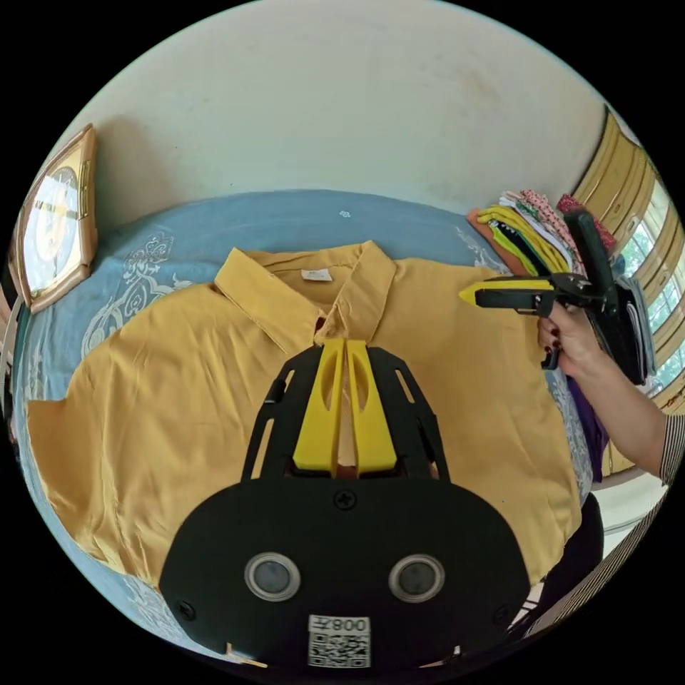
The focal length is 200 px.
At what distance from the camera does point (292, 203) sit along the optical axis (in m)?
0.432

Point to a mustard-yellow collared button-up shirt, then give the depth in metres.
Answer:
(178,399), 0.193 metres

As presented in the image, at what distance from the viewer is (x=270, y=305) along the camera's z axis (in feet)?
0.812

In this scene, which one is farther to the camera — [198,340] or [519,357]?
[519,357]

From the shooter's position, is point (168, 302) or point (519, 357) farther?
point (519, 357)

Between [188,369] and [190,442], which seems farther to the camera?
[188,369]

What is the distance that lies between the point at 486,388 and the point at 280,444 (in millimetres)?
347

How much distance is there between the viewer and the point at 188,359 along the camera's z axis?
21.6 cm

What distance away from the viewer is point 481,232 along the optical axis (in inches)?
25.70

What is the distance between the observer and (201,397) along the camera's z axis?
0.666 ft

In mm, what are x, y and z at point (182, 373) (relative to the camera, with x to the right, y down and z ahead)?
(-208, 33, 207)

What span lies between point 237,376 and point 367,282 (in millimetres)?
229

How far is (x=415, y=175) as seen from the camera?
544 millimetres

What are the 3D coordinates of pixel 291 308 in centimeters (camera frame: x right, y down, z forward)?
(-6.8, -5.1, 25.1)

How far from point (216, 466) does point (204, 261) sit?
339mm

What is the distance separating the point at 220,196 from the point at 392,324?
1.962ft

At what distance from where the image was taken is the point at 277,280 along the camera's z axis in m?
0.243

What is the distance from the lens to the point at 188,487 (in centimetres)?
15.0
